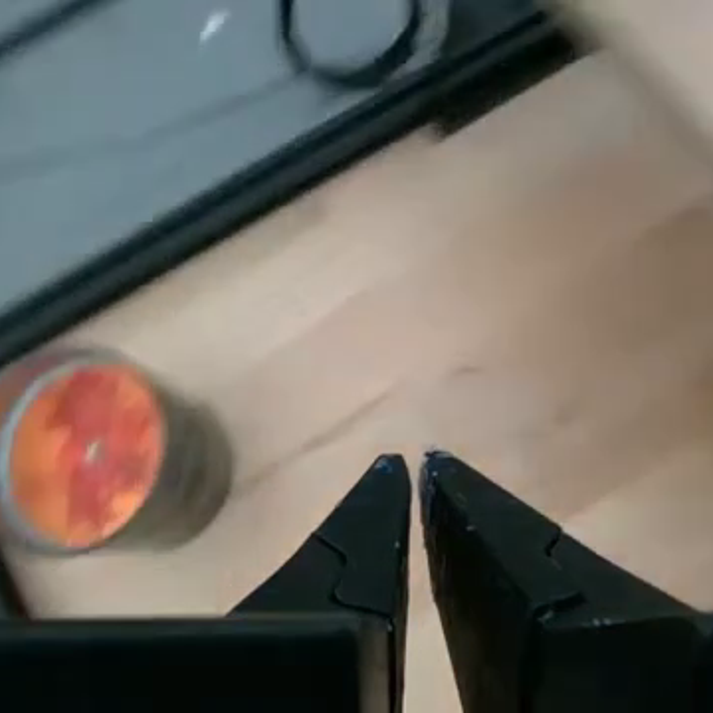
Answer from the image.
> After going 6 centimeters forward, am I still short of the orange cup at (76,452)?
yes
> Before grasping the orange cup at (76,452), should you move the gripper right?
no
